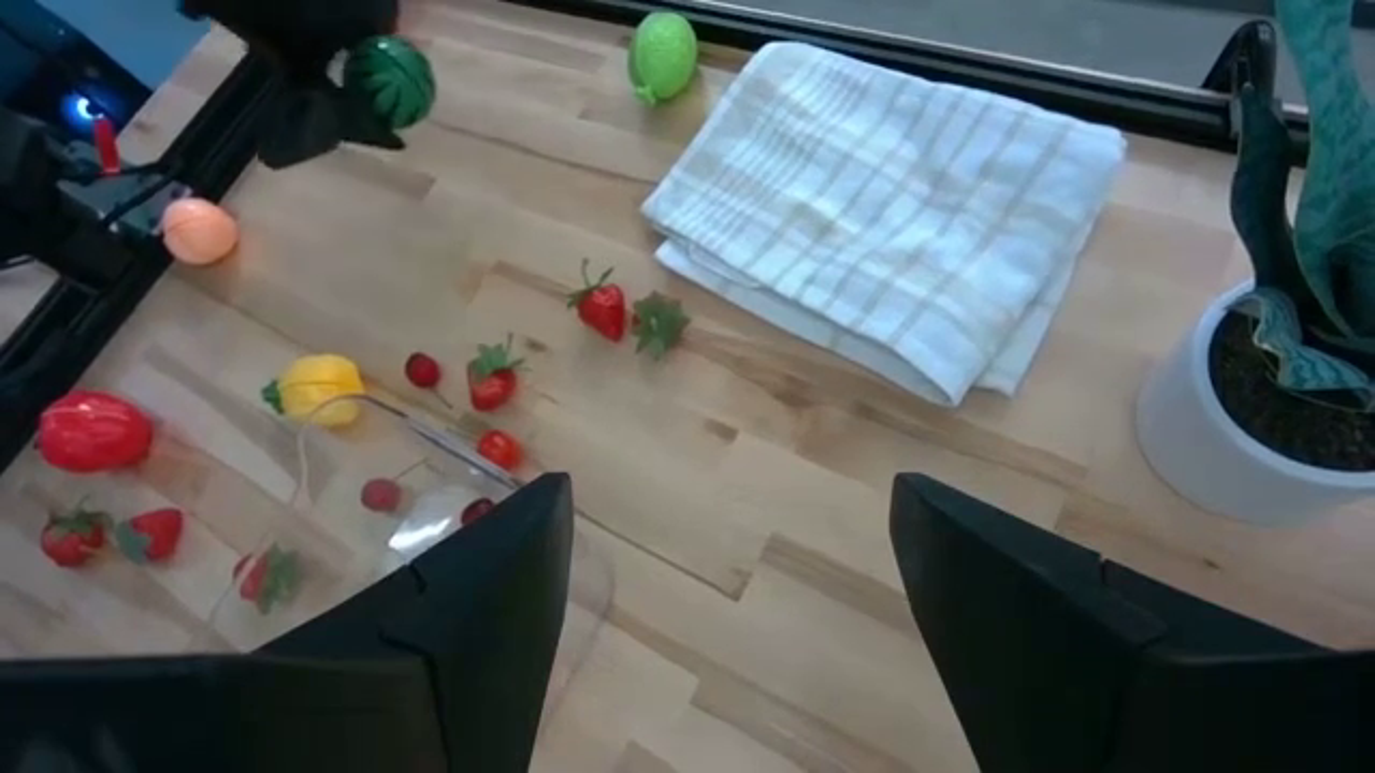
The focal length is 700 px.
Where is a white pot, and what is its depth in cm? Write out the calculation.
Location: (1249, 484)
Edge pixels: (1179, 344), (1297, 523)
Span in pixels = sqrt((1297 - 1179)^2 + (523 - 344)^2) = 214 px
Physical span: about 9.9 cm
Distance = focal length * physical span / span in pixels = 700 * 9.9 / 214 = 32.4 cm
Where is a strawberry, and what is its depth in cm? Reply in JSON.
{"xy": [151, 533], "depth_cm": 46.3}
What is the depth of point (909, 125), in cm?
43.7
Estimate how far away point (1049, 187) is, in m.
0.388
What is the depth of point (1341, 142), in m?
0.220
